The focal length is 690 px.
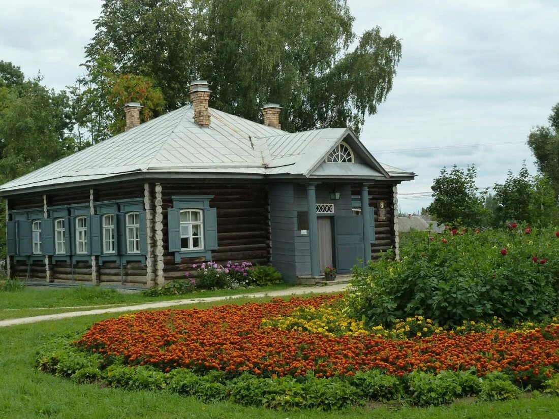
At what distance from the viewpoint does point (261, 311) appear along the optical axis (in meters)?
11.5

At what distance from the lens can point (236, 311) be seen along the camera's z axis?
11.8 meters

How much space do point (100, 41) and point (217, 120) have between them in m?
17.6

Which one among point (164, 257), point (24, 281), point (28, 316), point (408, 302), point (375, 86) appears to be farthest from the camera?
point (375, 86)

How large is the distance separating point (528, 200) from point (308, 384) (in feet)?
78.5

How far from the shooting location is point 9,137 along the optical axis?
3634 cm

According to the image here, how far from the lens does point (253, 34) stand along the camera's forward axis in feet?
112

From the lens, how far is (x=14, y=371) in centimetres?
905

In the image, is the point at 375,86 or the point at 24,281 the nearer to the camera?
the point at 24,281

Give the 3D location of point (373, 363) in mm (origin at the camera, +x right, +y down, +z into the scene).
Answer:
(1001, 1649, 7410)

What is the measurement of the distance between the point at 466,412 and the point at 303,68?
32.1m

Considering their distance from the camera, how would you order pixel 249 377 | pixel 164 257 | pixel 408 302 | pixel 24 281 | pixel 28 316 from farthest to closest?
pixel 24 281 > pixel 164 257 > pixel 28 316 > pixel 408 302 > pixel 249 377

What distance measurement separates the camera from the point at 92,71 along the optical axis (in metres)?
36.2

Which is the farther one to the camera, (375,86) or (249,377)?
(375,86)

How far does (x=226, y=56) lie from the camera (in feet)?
119

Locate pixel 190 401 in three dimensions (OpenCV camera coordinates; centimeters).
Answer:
(-90, 195, 704)

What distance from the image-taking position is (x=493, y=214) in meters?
32.3

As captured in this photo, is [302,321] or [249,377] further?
[302,321]

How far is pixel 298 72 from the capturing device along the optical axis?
35.1 meters

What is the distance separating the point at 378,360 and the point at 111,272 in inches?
571

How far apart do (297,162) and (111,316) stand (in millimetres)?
8698

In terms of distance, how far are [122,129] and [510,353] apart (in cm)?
2891

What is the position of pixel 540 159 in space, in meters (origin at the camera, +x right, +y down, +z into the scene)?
(18.76, -3.58, 49.91)
